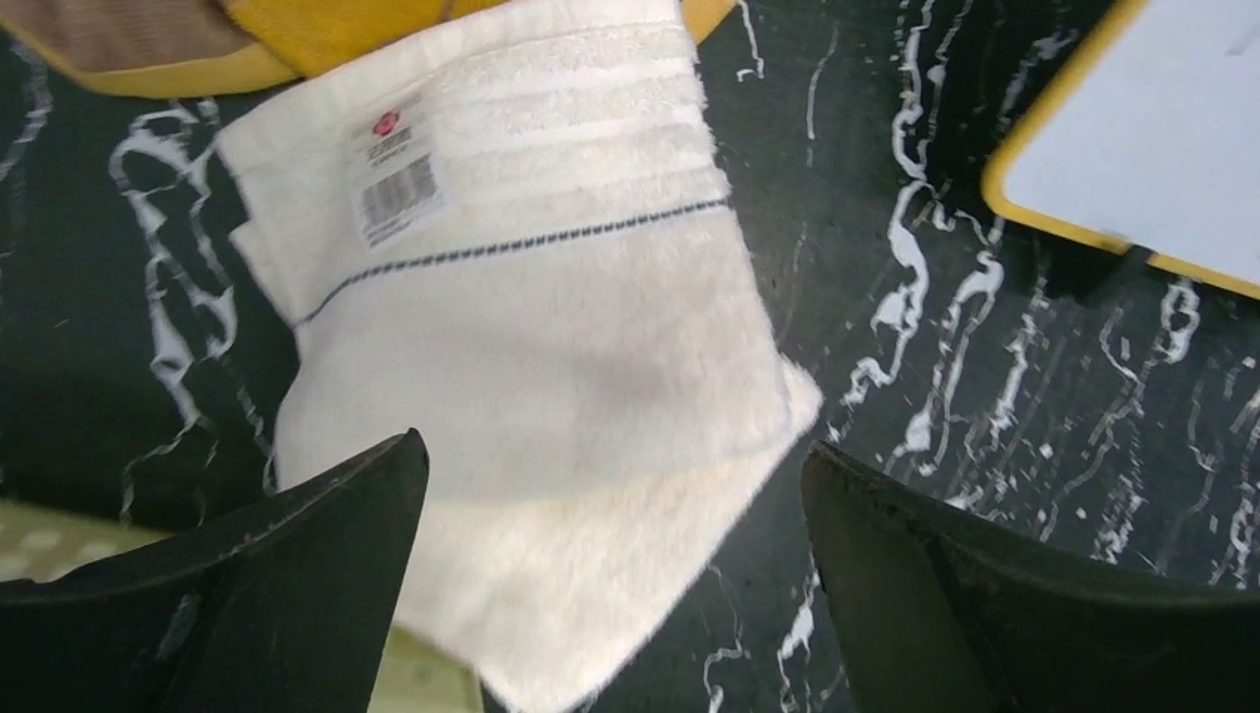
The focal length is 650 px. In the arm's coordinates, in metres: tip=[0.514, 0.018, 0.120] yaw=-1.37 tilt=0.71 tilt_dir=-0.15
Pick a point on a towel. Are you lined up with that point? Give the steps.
Towel: at (488, 241)
Where the gripper would land if lowered vertically: (568, 394)
Gap right in the picture ~ -0.021 m
Gap up in the picture ~ 0.045 m
Picture right, in the arm's axes = (cos(yaw), sin(yaw)) = (cos(-1.37), sin(-1.37)) = (0.199, -0.980)
Picture up, in the arm's axes = (-sin(yaw), cos(yaw)) = (0.980, 0.199)
Move = gap right * picture right + gap up * picture up = -0.021 * (0.199, -0.980) + 0.045 * (0.980, 0.199) = (0.040, 0.030) m
Target = tip + move = (0.514, 0.018) + (0.040, 0.030) = (0.554, 0.048) m
Length of the move = sqrt(0.040**2 + 0.030**2) = 0.050 m
Lined up (within 0.02 m)? 0.050 >= 0.02, so no
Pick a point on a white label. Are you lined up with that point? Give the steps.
White label: at (395, 192)
Where the gripper would land if lowered vertically: (568, 394)
Gap right in the picture ~ -0.046 m
Gap up in the picture ~ 0.059 m
Picture right, in the arm's axes = (cos(yaw), sin(yaw)) = (cos(-1.37), sin(-1.37)) = (0.199, -0.980)
Picture up, in the arm's axes = (-sin(yaw), cos(yaw)) = (0.980, 0.199)
Move = gap right * picture right + gap up * picture up = -0.046 * (0.199, -0.980) + 0.059 * (0.980, 0.199) = (0.049, 0.057) m
Target = tip + move = (0.514, 0.018) + (0.049, 0.057) = (0.563, 0.075) m
Length of the move = sqrt(0.049**2 + 0.057**2) = 0.075 m
Lined up (within 0.02 m)? 0.075 >= 0.02, so no
